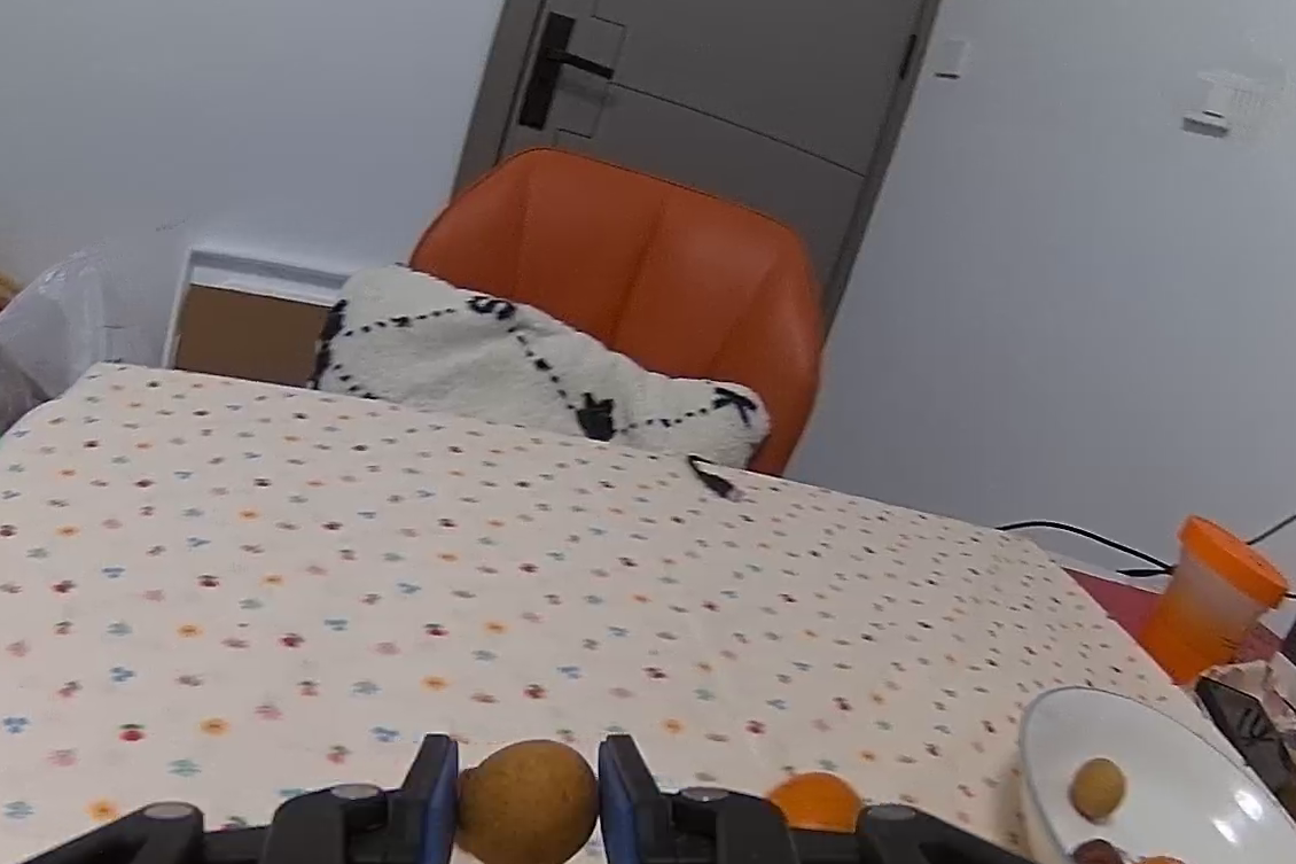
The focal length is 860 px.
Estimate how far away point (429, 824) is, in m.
0.108
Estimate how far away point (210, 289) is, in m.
1.493
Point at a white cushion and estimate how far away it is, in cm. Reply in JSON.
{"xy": [520, 362], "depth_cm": 86.3}
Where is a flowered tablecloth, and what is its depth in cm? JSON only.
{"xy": [313, 591], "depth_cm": 32.8}
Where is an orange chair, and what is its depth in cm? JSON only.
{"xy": [634, 270], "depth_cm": 97.4}
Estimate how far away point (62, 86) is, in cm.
130.5
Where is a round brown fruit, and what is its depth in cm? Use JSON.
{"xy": [528, 806], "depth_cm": 13.0}
